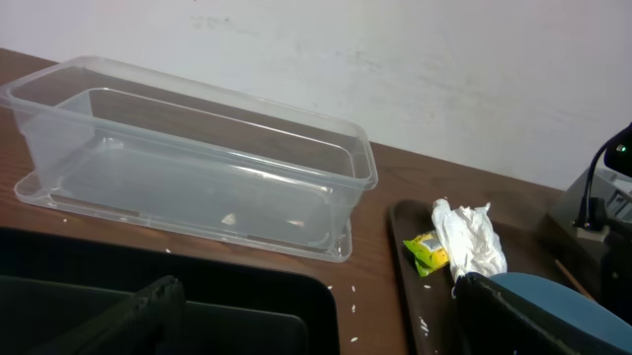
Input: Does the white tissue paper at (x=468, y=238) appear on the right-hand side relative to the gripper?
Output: yes
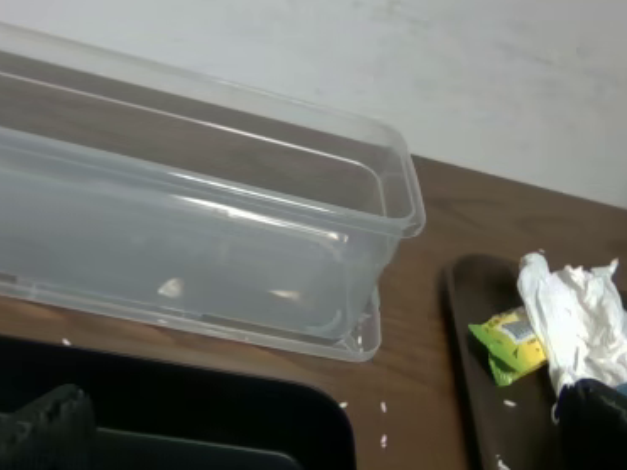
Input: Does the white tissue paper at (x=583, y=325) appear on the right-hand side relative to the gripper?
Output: yes
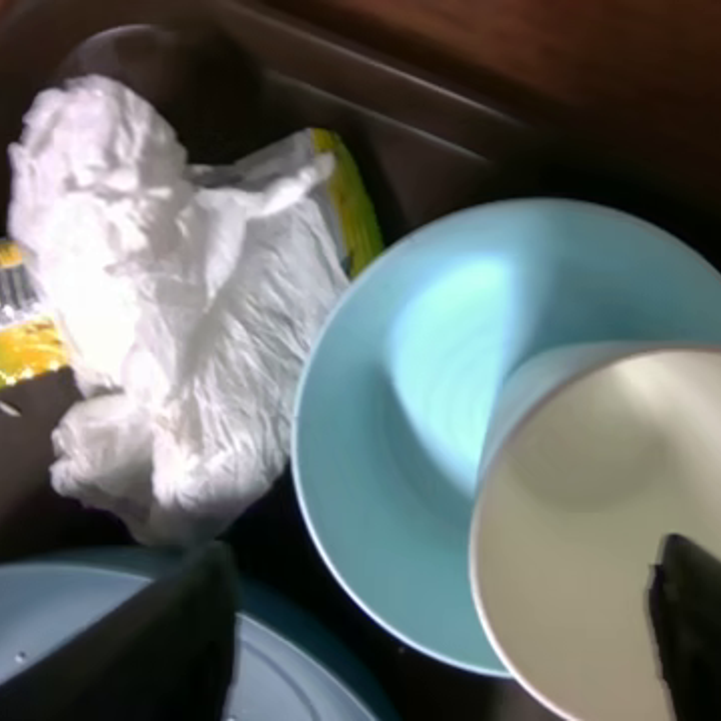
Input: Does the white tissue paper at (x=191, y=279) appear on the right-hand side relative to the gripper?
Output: no
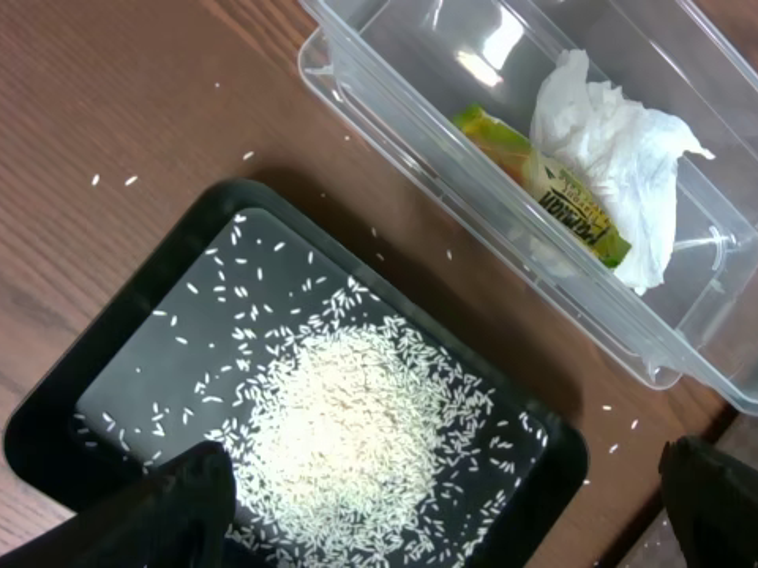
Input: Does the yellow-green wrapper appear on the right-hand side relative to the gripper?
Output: yes
